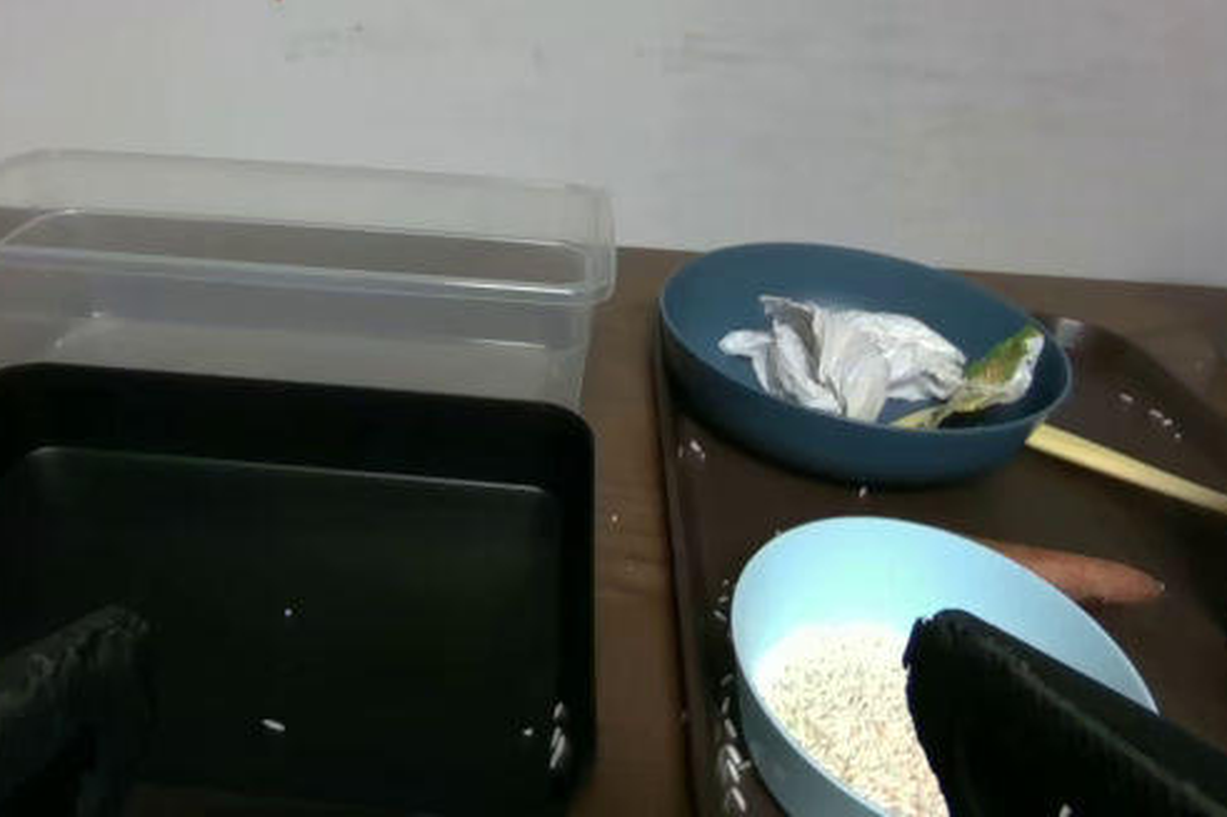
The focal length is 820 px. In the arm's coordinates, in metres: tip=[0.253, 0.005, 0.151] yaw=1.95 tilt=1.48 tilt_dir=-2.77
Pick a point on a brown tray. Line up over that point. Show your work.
Brown tray: at (1043, 503)
Where the gripper would land: below the picture
Offset right in the picture ≈ 0.247 m
Offset up in the picture ≈ 0.222 m
Picture right, in the arm's axes = (cos(yaw), sin(yaw)) = (cos(1.95), sin(1.95)) = (-0.370, 0.929)
Picture up, in the arm's axes = (-sin(yaw), cos(yaw)) = (-0.929, -0.370)
Move = offset right × picture right + offset up × picture up = 0.247 × (-0.370, 0.929) + 0.222 × (-0.929, -0.370) = (-0.298, 0.147) m
Target = tip + move = (0.253, 0.005) + (-0.298, 0.147) = (-0.045, 0.152) m
Length of the move = √((-0.298)² + 0.147²) = 0.332 m
Already lined up (within 0.02 m)? 0.332 ≥ 0.02, so no
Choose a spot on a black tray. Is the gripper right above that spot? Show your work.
Black tray: at (333, 530)
Where the gripper would land: below the picture
Offset right in the picture ≈ -0.071 m
Offset up in the picture ≈ 0.189 m
Picture right, in the arm's axes = (cos(yaw), sin(yaw)) = (cos(1.95), sin(1.95)) = (-0.370, 0.929)
Picture up, in the arm's axes = (-sin(yaw), cos(yaw)) = (-0.929, -0.370)
Move = offset right × picture right + offset up × picture up = -0.071 × (-0.370, 0.929) + 0.189 × (-0.929, -0.370) = (-0.149, -0.136) m
Target = tip + move = (0.253, 0.005) + (-0.149, -0.136) = (0.104, -0.131) m
Length of the move = √((-0.149)² + (-0.136)²) = 0.202 m
Lined up (within 0.02 m)? 0.202 ≥ 0.02, so no
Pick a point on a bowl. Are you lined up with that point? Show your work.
Bowl: at (838, 445)
Where the gripper would land: below the picture
Offset right in the picture ≈ 0.144 m
Offset up in the picture ≈ 0.224 m
Picture right, in the arm's axes = (cos(yaw), sin(yaw)) = (cos(1.95), sin(1.95)) = (-0.370, 0.929)
Picture up, in the arm's axes = (-sin(yaw), cos(yaw)) = (-0.929, -0.370)
Move = offset right × picture right + offset up × picture up = 0.144 × (-0.370, 0.929) + 0.224 × (-0.929, -0.370) = (-0.261, 0.051) m
Target = tip + move = (0.253, 0.005) + (-0.261, 0.051) = (-0.008, 0.056) m
Length of the move = √((-0.261)² + 0.051²) = 0.266 m
Lined up (within 0.02 m)? 0.266 ≥ 0.02, so no
